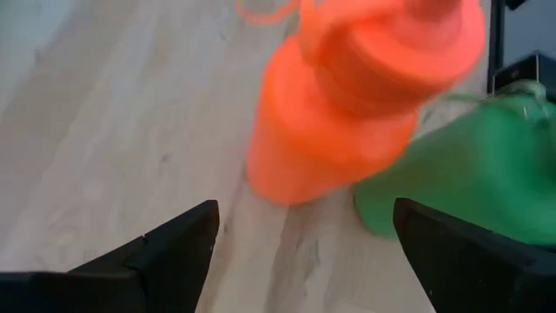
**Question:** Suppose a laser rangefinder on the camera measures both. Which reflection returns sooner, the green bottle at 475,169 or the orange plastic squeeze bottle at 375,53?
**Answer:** the orange plastic squeeze bottle

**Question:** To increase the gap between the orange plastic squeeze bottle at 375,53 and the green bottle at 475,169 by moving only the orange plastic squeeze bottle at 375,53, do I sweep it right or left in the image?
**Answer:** left

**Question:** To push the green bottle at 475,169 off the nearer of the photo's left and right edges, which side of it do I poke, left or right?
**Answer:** left

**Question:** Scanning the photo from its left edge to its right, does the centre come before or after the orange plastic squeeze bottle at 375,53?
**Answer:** before

